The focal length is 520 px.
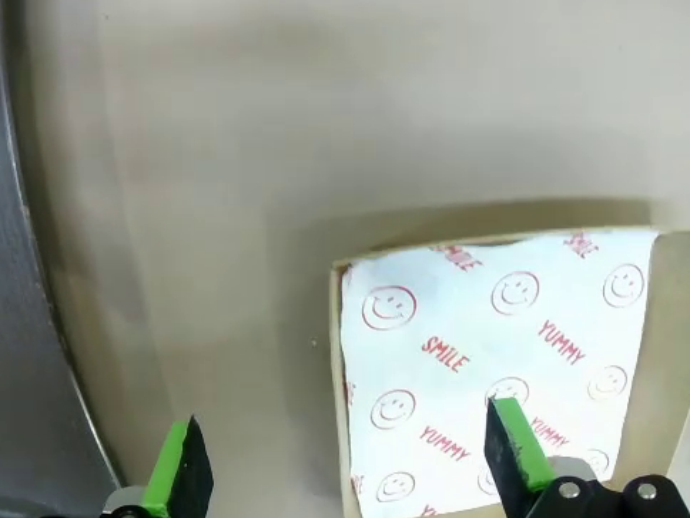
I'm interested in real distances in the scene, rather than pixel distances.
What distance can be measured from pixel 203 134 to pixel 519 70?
0.100 m

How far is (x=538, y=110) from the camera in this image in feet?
0.498

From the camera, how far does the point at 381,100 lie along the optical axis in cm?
15.0

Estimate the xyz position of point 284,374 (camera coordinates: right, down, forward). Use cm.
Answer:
(-2.2, 4.1, 18.1)

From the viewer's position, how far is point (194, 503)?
0.110 metres

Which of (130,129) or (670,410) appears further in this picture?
(670,410)

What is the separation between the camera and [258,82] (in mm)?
147

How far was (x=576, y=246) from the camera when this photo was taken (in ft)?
0.549

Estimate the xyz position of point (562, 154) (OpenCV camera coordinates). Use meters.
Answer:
(0.071, -0.034, 0.157)

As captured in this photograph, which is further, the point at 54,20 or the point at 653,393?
the point at 653,393

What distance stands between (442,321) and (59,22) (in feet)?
0.540

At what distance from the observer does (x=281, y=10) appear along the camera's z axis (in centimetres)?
14.0

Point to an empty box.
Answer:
[689,338]

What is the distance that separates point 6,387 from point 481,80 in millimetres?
215

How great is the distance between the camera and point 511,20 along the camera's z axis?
0.142 m

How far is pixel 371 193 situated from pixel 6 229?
0.129 m

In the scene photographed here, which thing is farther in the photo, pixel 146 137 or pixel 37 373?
pixel 37 373

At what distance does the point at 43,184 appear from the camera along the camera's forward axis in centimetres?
15.4
